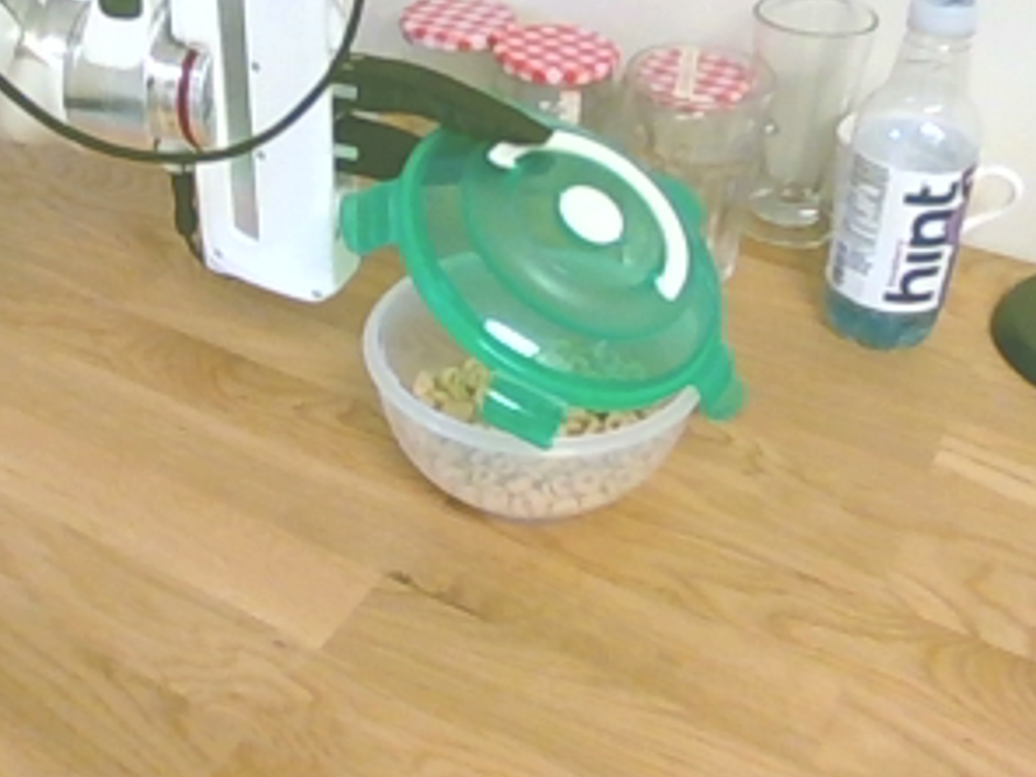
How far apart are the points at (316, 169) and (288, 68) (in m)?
0.052
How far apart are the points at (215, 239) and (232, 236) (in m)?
0.011
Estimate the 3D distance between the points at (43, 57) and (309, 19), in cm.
13.3
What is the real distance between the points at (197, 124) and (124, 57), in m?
0.046
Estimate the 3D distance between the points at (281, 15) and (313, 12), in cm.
1.5
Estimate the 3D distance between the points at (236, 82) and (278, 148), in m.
0.037
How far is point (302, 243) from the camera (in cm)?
67.0
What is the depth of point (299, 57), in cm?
61.9
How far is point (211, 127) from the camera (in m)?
0.657
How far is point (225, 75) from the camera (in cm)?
64.3
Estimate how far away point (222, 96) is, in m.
0.649
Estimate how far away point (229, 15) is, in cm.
62.6
